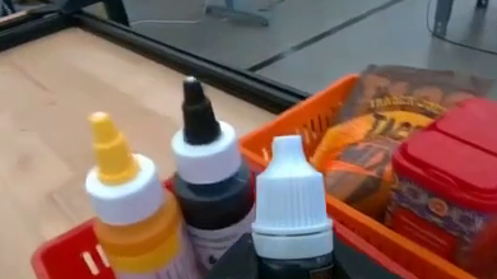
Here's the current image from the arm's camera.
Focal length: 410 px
how far from the red bin at (69, 274) are the gripper tips right now Approx. 126 millimetres.
Given the gripper's current pointing direction, how far ahead of the fingertips is the packet at (384, 115)? Approx. 156 millimetres.
distance camera the red-lidded spice jar at (474, 177) Approx. 150 millimetres.
how far the white cap at (292, 247) from gripper fingers Approx. 22 millimetres.
State whether the packet at (384, 115) appears left or right of the gripper. Right.
